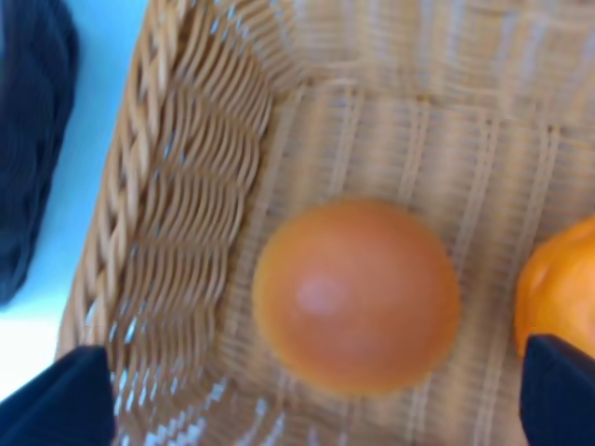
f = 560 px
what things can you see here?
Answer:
a basket, two orange fruit-like items, dark gripper tips, a dark object on the left
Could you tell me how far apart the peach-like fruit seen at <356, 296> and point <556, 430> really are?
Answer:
8.0 cm
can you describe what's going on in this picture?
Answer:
the camera is looking down into a tan wicker basket with a round, orange-red fruit-like item in it and a brighter orange one partly cut off at the right edge. dark gripper tips poke in at the bottom corners, and there's a light blue surface with something dark on it at the left. the view is a bit blurry.
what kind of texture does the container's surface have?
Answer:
woven, like wicker
